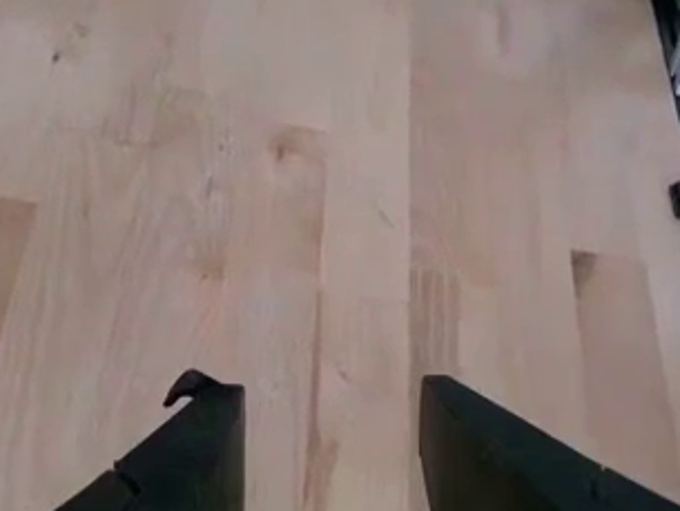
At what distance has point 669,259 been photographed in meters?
0.431

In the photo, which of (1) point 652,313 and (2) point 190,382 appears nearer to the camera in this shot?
(2) point 190,382

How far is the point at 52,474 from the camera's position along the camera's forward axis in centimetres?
27.8

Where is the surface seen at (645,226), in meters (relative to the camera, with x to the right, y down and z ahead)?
(0.175, -0.017, 0.439)

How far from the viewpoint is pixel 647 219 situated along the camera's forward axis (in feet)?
1.451

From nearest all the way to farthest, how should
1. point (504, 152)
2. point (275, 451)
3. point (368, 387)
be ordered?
point (275, 451) → point (368, 387) → point (504, 152)

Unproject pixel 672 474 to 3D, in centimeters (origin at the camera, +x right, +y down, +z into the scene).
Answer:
(15.9, 10.6, 36.3)

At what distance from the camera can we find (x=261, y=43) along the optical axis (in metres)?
0.422

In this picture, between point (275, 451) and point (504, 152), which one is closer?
point (275, 451)

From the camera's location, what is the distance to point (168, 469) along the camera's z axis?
0.073m

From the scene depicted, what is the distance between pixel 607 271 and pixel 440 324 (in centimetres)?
11.1

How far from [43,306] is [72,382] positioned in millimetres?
38

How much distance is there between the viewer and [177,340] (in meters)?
0.321

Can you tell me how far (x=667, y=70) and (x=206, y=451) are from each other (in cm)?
51.9

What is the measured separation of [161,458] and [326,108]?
1.159 ft

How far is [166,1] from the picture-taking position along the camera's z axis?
41.6 centimetres

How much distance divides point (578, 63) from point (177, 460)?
0.477 meters

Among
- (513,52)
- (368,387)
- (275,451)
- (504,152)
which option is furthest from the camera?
(513,52)

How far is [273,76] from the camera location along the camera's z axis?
0.413 metres

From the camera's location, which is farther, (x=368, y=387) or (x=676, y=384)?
(x=676, y=384)

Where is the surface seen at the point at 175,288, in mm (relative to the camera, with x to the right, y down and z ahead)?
(-78, 16, 333)

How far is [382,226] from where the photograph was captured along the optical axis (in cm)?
38.4

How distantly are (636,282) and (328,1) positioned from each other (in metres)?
0.246
